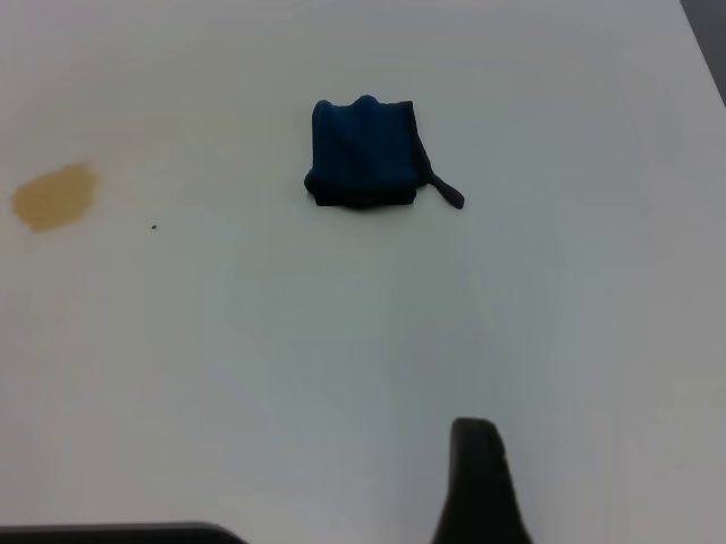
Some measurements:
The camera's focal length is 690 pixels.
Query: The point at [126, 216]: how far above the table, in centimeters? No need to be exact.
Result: 0 centimeters
